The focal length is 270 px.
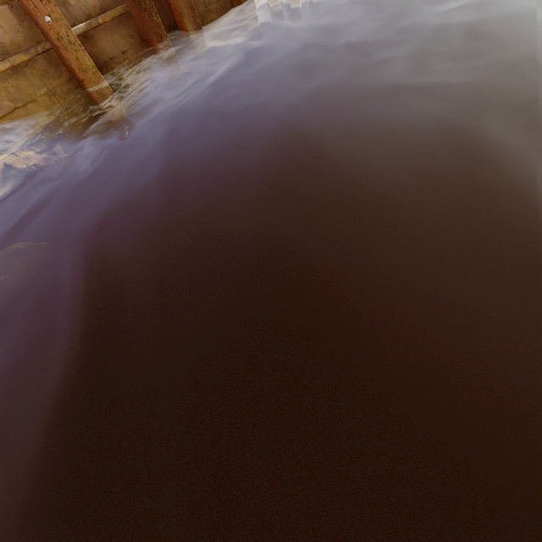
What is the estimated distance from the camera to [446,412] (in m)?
1.57

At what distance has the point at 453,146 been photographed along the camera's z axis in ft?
9.57

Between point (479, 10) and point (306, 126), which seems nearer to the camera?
point (306, 126)

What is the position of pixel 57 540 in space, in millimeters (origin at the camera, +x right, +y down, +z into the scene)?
(-1349, 1702, 1710)

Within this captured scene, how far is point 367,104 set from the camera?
398 cm

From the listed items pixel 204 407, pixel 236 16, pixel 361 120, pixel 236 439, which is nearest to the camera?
pixel 236 439

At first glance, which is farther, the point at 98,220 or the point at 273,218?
the point at 98,220

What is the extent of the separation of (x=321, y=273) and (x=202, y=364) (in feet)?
4.11

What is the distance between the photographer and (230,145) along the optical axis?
4.39 metres

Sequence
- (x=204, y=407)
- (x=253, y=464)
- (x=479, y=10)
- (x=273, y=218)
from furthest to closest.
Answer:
(x=479, y=10) > (x=273, y=218) > (x=204, y=407) > (x=253, y=464)

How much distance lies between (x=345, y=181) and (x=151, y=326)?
8.34ft

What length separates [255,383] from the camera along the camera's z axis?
6.46 ft

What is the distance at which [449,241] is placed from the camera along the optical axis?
7.33ft

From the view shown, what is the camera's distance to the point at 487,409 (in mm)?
1525

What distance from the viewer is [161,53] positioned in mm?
5875

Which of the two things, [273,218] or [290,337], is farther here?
[273,218]

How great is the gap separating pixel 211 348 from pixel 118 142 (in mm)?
5828

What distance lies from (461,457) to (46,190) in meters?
7.19

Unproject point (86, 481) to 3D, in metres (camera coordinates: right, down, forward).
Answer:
(-1.28, 1.46, 1.88)

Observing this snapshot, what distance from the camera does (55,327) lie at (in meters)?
2.89

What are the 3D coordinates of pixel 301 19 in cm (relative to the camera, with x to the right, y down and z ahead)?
(81, -679, 730)

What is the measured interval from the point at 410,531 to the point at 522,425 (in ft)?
2.66

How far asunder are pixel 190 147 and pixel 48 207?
279 cm
